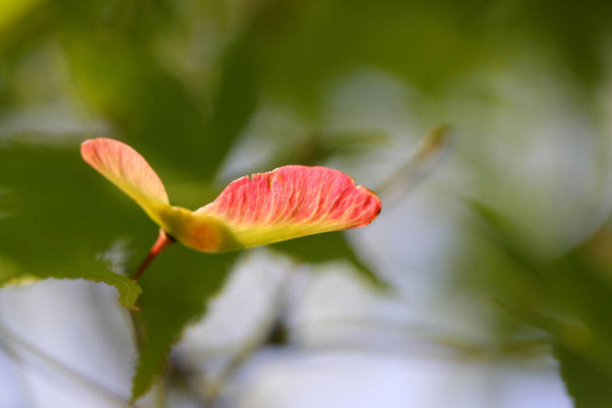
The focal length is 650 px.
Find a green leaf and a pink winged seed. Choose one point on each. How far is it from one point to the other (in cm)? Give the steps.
Green leaf: at (174, 304), depth ≈ 8.1 cm
Pink winged seed: at (295, 201), depth ≈ 6.1 cm
Offset across the image ≈ 2.0 cm
Depth offset = 8.1 - 6.1 = 2.0 cm
Straight-line distance = sqrt(offset across the image^2 + depth offset^2) = sqrt(2.0^2 + 2.0^2) = 2.8 cm
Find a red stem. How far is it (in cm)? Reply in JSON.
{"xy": [154, 252], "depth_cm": 7.1}
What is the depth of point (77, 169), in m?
0.096
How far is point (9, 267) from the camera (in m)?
0.068
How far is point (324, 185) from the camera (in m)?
0.059
